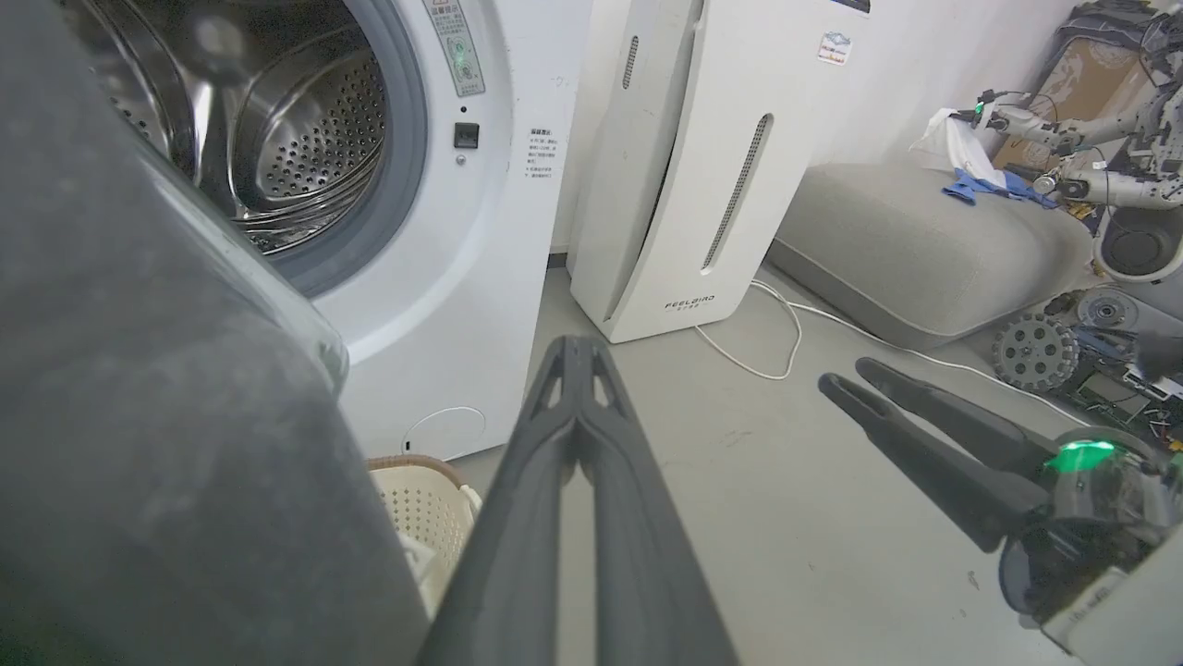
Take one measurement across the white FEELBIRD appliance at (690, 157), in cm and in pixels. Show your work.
Real size ≈ 39.4 cm
Opposite edges: (599, 132), (797, 186)
Size in the image = √((797 - 599)² + (186 - 132)²) = 205 px
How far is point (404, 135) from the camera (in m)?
0.375
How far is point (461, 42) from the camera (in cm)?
35.3
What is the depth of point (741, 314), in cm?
120.7
